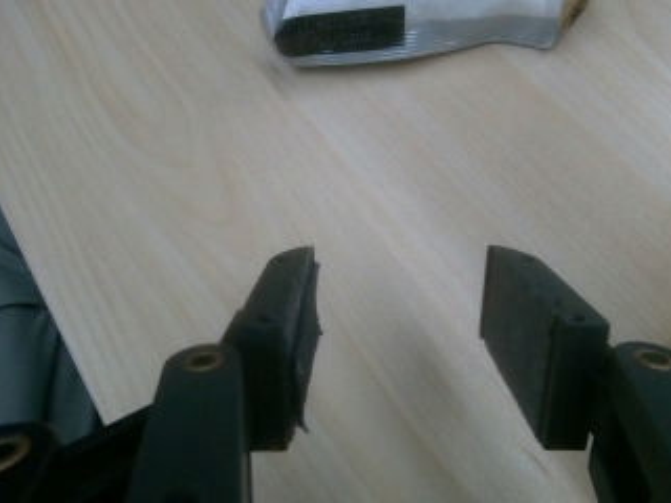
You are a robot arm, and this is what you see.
Q1. Say the depth of the spot at (89, 34).
A1. 20.4 centimetres or so.

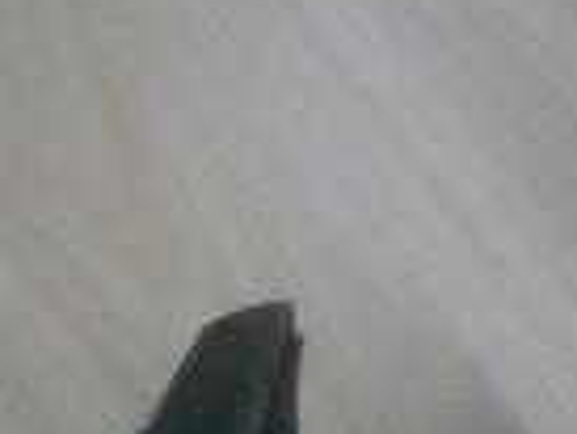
Q2. Say the depth of the spot at (2, 120).
A2. 16.9 centimetres or so.

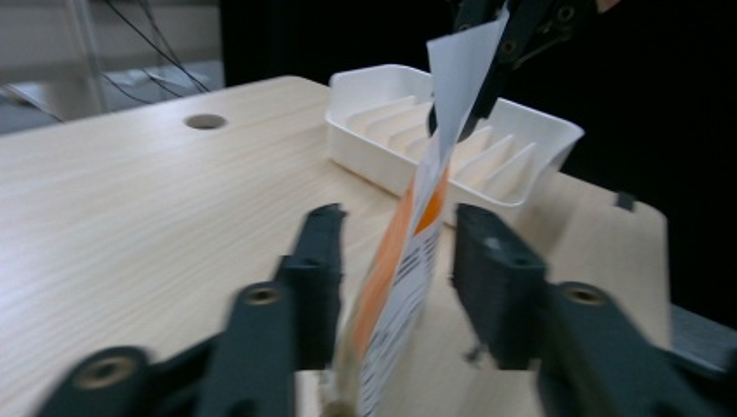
Q3. Say the depth of the spot at (54, 344).
A3. 21.4 centimetres or so.

